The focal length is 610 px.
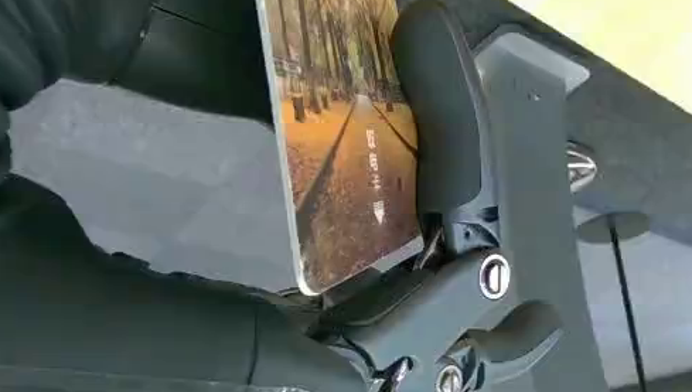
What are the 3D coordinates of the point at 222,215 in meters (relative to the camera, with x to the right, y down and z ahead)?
(-0.426, 0.068, 2.266)

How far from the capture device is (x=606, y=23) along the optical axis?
246 millimetres

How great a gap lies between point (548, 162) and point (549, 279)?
0.283 m

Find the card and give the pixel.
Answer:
[336,70]

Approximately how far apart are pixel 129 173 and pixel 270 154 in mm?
472

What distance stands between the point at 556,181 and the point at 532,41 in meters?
0.323

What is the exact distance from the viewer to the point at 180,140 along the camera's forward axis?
1.846 meters

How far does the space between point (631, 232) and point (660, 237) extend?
6.40 inches

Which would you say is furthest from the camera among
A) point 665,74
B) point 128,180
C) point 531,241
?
point 128,180

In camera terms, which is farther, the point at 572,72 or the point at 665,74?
the point at 572,72

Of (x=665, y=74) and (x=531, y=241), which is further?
(x=531, y=241)

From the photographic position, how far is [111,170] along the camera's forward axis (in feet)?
6.574

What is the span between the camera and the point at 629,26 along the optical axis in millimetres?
246

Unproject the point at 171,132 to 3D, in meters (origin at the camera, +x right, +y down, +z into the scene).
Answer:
(-0.481, -0.182, 1.808)

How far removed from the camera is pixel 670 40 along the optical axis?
253 millimetres

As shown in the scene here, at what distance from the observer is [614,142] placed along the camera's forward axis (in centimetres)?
172.6

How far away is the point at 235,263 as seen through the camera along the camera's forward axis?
8.774 feet

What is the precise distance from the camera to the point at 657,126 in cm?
164.9
